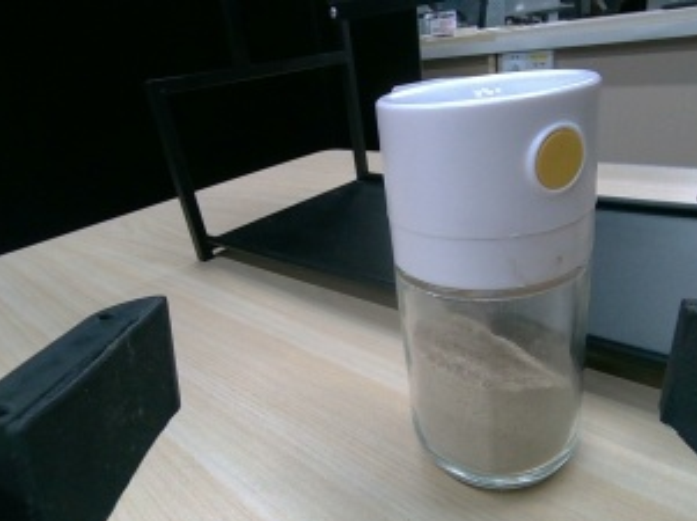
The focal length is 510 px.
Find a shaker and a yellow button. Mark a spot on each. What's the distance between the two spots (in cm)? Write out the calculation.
Shaker: pixel (489, 279), depth: about 14.2 cm
Yellow button: pixel (556, 158), depth: about 13.0 cm
Difference across the image: about 3.4 cm
Depth difference = 14.2 - 13.0 = 1.2 cm
Total distance = sqrt(difference across the image^2 + depth difference^2) = sqrt(3.4^2 + 1.2^2) = 3.6 cm
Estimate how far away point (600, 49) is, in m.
1.46
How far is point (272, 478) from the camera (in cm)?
19.9
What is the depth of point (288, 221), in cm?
46.8
